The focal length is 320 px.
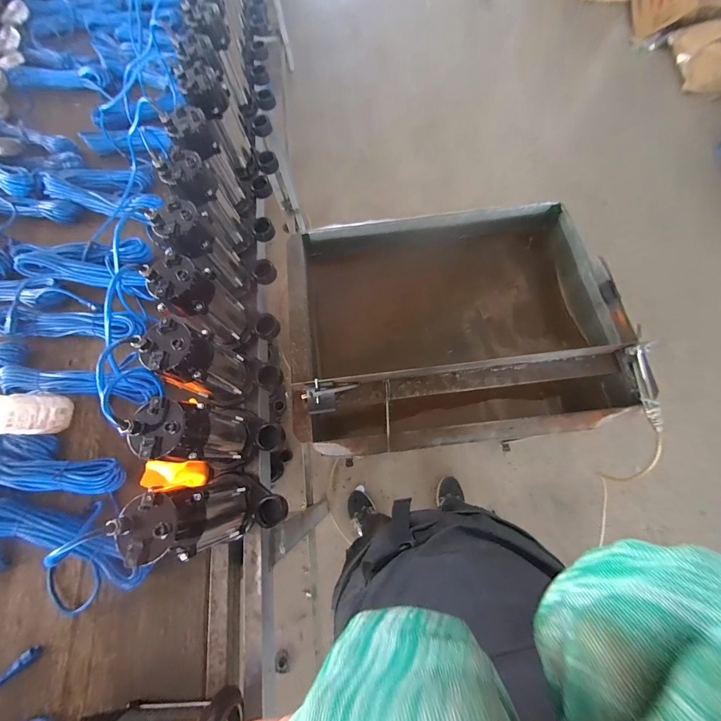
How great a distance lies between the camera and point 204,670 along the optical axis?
1.774 feet

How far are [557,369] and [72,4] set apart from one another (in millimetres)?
1955

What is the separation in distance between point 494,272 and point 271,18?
2276 millimetres

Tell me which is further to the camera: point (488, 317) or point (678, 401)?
point (678, 401)

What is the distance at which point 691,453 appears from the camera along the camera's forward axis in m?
1.406

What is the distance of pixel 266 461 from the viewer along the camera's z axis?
673mm

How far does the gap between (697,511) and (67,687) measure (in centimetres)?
184.9

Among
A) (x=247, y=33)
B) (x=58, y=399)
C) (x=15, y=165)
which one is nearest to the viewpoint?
(x=58, y=399)

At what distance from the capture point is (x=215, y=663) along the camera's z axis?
1.782 ft

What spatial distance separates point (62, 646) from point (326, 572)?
0.761 metres

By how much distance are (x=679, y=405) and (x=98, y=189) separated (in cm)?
236.3

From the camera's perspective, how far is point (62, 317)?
29.18 inches

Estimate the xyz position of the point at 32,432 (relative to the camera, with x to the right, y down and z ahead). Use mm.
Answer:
(-635, 140, 612)

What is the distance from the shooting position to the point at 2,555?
23.53 inches

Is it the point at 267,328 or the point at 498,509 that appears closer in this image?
the point at 267,328

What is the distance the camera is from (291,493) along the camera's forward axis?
1.355 metres

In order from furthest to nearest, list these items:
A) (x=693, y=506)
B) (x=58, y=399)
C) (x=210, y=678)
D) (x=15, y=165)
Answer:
1. (x=693, y=506)
2. (x=15, y=165)
3. (x=58, y=399)
4. (x=210, y=678)

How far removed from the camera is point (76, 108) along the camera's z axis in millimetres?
1027

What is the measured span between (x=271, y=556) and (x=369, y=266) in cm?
74.2

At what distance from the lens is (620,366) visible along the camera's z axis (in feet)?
2.193

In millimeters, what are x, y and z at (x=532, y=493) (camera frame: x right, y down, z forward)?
(691, 533, 1271)

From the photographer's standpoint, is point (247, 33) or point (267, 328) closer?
point (267, 328)

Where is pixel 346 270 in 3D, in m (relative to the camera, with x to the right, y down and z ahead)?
(-0.039, -0.258, 0.900)
